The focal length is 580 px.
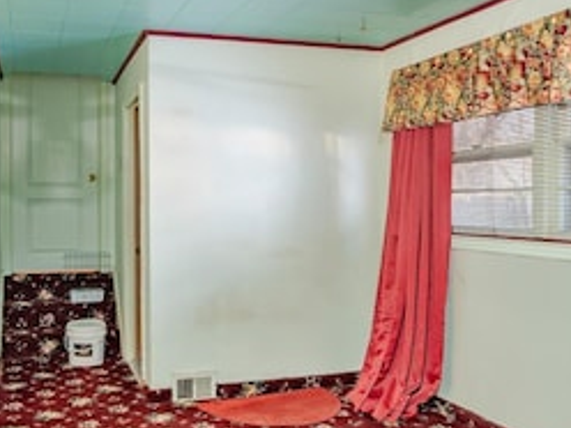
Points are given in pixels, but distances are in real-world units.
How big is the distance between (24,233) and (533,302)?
401cm

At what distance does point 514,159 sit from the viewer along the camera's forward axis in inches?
138

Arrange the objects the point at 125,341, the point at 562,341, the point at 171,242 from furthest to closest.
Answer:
the point at 125,341 > the point at 171,242 > the point at 562,341

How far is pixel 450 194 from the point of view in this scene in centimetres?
377

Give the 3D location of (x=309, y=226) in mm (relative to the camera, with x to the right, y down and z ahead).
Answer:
(117, 88, 4161)

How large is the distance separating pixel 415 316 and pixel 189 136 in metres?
1.82

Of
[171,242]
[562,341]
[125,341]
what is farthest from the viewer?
[125,341]

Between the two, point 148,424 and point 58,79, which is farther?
point 58,79

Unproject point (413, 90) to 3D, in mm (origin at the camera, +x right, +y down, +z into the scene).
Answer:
(751, -781, 3902)

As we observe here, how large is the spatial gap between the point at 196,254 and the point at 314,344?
3.52 ft

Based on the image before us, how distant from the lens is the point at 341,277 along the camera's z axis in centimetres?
426

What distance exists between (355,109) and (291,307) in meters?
1.47

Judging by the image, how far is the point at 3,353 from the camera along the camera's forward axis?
4.34 m

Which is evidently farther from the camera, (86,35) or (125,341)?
(125,341)

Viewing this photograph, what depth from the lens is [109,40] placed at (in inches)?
152

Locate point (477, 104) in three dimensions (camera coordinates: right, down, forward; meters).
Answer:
(1.00, -0.60, 3.45)

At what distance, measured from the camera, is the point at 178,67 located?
3.73 metres

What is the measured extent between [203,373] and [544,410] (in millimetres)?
1903

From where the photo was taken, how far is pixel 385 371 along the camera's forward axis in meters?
3.94

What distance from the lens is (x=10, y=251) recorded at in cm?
493

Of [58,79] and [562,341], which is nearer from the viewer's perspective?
[562,341]

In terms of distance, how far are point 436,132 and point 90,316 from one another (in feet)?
10.0

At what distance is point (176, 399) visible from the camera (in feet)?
12.2
